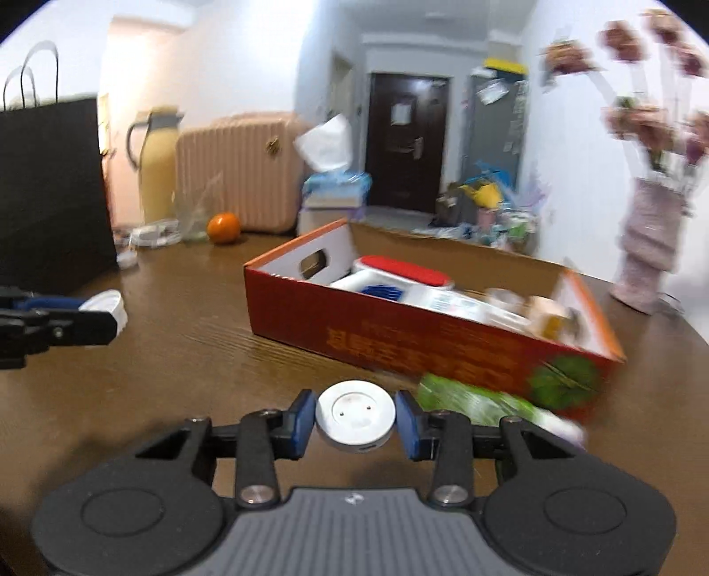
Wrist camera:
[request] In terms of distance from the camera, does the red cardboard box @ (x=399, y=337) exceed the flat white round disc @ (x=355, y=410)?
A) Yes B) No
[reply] A) Yes
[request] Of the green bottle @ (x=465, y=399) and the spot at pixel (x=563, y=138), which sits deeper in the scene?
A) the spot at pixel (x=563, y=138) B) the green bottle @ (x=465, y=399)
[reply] A) the spot at pixel (x=563, y=138)
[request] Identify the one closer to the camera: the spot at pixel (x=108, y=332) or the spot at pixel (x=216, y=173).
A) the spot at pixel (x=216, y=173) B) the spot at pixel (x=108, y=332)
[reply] B) the spot at pixel (x=108, y=332)
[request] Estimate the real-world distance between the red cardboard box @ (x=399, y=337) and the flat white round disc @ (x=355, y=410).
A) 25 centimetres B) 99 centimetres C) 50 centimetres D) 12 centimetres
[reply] D) 12 centimetres
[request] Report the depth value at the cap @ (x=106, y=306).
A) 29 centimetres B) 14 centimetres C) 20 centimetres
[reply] B) 14 centimetres
